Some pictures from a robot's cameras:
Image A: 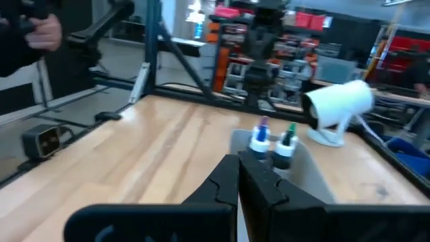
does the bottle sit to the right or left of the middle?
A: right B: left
A
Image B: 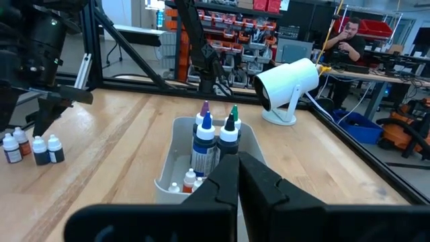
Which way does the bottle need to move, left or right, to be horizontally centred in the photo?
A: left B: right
B
